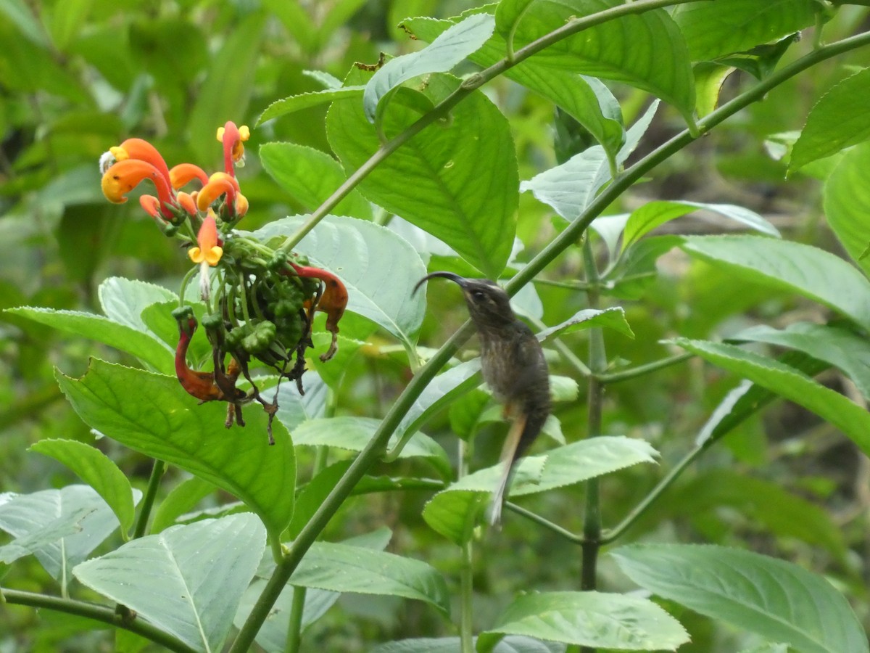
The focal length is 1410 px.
Q1. What distance separates the green stem at (594, 429) from the camera in centimetres?
A1. About 82.9 centimeters.

Q2. For the green leaf at (190, 435) and the hummingbird at (506, 369), whose distance to the camera is larger?
A2. The hummingbird.

Q3. The spot at (455, 217) is how far from the camera in centimetres?
A3. About 68.6 centimeters.

Q4. Which one is more in the foreground, the flower cluster at (228, 273) or the spot at (852, 354)?
A4. The flower cluster at (228, 273).

Q5. How far is it from the flower cluster at (228, 273) over to the hummingbird at (506, 369) in centimetres?
A5. About 18.4 centimeters.

